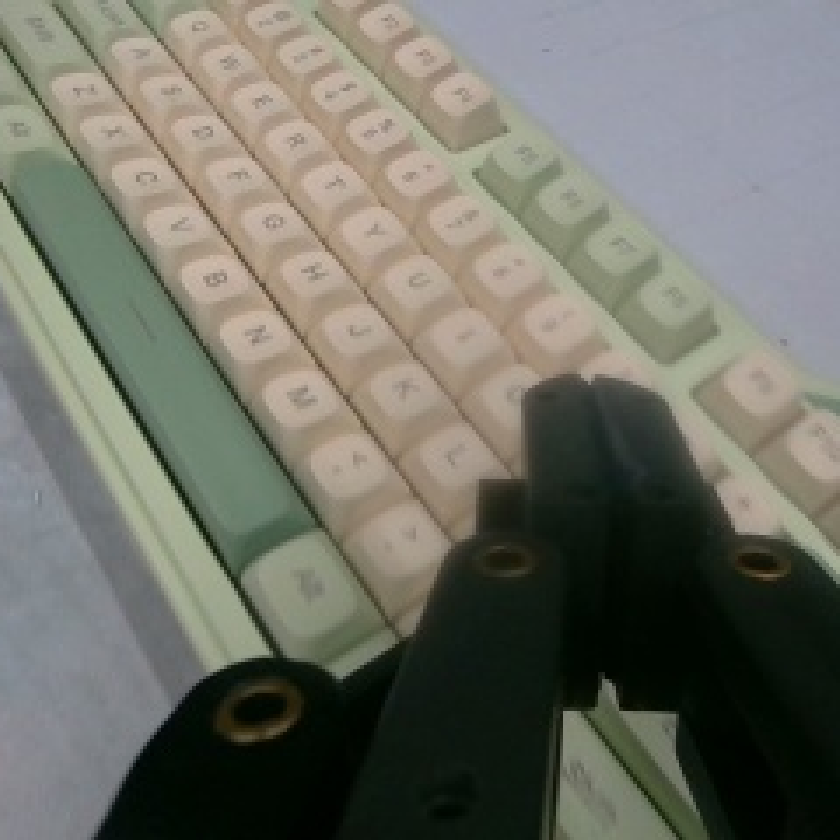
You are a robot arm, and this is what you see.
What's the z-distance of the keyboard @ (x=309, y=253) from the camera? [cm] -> 18 cm
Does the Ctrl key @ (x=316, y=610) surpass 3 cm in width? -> no
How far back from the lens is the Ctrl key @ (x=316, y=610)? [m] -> 0.13 m
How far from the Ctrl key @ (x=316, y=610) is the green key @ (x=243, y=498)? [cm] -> 3 cm
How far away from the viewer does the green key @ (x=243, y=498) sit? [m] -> 0.14 m
